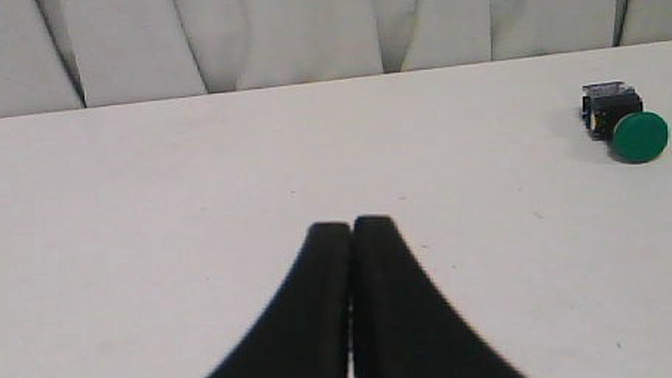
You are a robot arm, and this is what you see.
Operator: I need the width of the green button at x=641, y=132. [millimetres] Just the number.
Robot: 36
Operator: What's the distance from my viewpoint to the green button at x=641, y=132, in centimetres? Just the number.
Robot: 50.3
